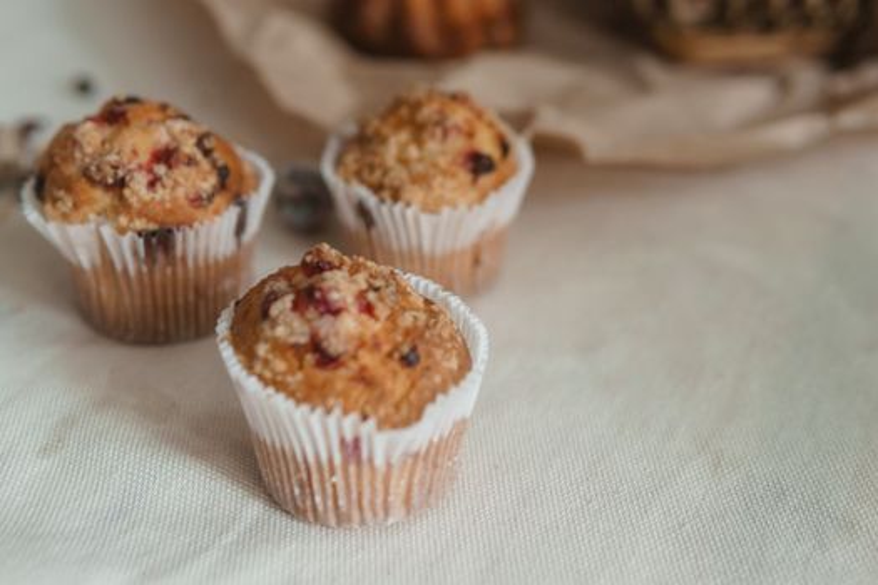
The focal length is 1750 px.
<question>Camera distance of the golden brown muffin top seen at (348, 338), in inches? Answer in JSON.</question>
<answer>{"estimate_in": 17.6}</answer>
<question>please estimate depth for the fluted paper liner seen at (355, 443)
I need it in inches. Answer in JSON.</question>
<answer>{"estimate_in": 17.6}</answer>
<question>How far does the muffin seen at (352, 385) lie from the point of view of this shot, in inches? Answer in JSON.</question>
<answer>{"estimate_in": 17.5}</answer>
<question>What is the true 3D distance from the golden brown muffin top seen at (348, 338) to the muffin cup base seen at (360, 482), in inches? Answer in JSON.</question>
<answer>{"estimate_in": 1.5}</answer>
